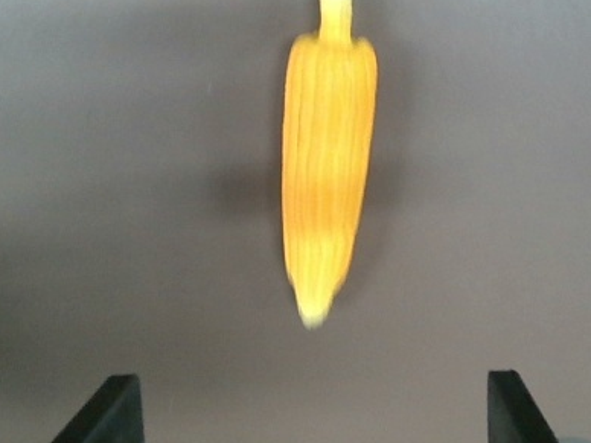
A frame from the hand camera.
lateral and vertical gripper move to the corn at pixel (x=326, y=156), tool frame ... 0.4 centimetres to the left, 4.5 centimetres up
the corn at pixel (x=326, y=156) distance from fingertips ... 17.8 centimetres
